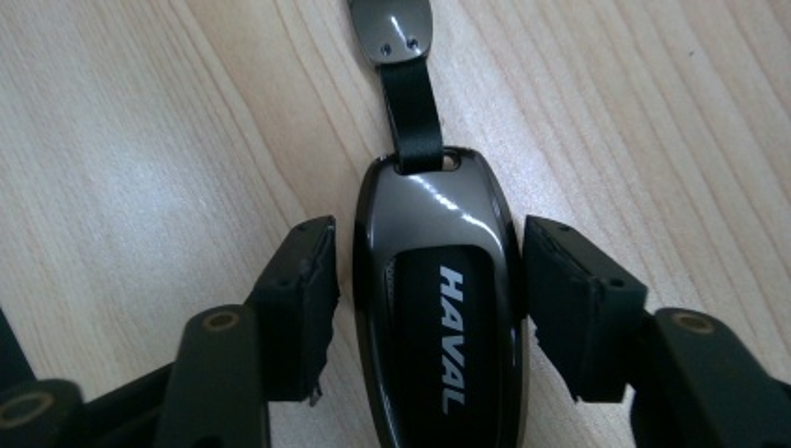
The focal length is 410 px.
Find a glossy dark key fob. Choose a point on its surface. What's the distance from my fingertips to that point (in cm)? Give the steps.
Where the fingertips would meet: pixel (426, 254), depth ≈ 11.2 cm
Glossy dark key fob: pixel (437, 284), depth ≈ 8.6 cm
Forward = object depth − fingertip depth = 8.6 − 11.2 = -2.6 cm
Right of the fingertips ≈ 0.0 cm
Down from the fingertips ≈ 0.4 cm
Total distance = √(forward² + right² + down²) = √((-2.6)² + 0.0² + 0.4²) = 2.6 cm
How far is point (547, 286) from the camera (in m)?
0.08
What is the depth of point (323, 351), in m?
0.08
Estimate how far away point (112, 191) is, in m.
0.11
